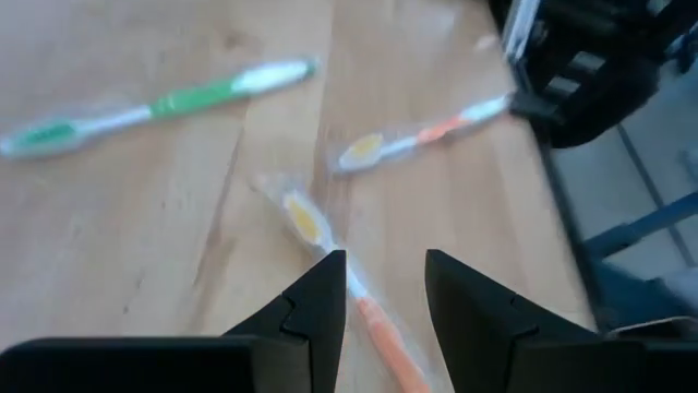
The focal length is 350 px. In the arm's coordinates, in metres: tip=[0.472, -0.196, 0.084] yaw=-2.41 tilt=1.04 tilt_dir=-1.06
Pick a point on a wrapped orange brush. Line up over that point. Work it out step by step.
Wrapped orange brush: pixel (305, 222)
Going straight down, the gripper lands at: (322, 329)
Gap right in the image ≈ -0.012 m
Gap up in the image ≈ 0.055 m
Image right, in the arm's axes = (cos(yaw), sin(yaw)) = (cos(-2.41), sin(-2.41)) = (-0.744, -0.668)
Image up, in the arm's axes = (-sin(yaw), cos(yaw)) = (0.668, -0.744)
Move = gap right × image right + gap up × image up = -0.012 × (-0.744, -0.668) + 0.055 × (0.668, -0.744) = (0.046, -0.033) m
New position = tip + move = (0.472, -0.196) + (0.046, -0.033) = (0.518, -0.229) m
Length of the move = √(0.046² + (-0.033)²) = 0.057 m
Already lined up (within 0.02 m)? 0.057 ≥ 0.02, so no
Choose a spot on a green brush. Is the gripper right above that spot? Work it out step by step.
Green brush: pixel (164, 104)
Going straight down, the gripper lands at: (322, 329)
Gap right in the image ≈ -0.100 m
Gap up in the image ≈ 0.113 m
Image right, in the arm's axes = (cos(yaw), sin(yaw)) = (cos(-2.41), sin(-2.41)) = (-0.744, -0.668)
Image up, in the arm's axes = (-sin(yaw), cos(yaw)) = (0.668, -0.744)
Move = gap right × image right + gap up × image up = -0.100 × (-0.744, -0.668) + 0.113 × (0.668, -0.744) = (0.150, -0.017) m
New position = tip + move = (0.472, -0.196) + (0.150, -0.017) = (0.622, -0.213) m
Length of the move = √(0.150² + (-0.017)²) = 0.151 m
Lined up (within 0.02 m)? 0.151 ≥ 0.02, so no
